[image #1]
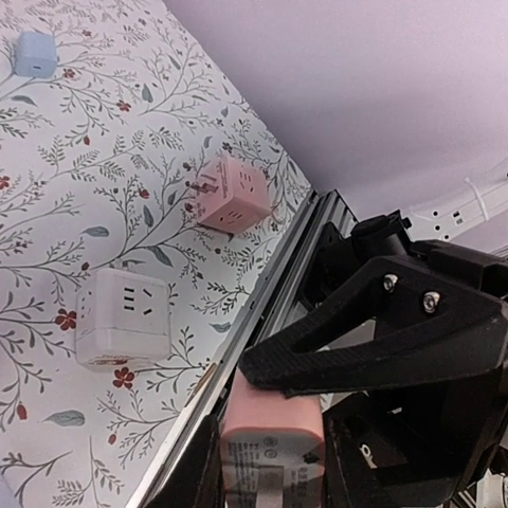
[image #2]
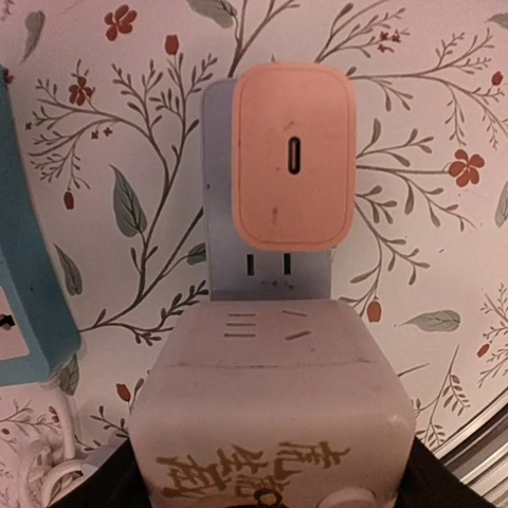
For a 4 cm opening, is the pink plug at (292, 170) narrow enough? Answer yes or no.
yes
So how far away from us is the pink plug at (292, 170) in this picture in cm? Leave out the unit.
7.7
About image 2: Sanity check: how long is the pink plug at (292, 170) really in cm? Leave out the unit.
4.2
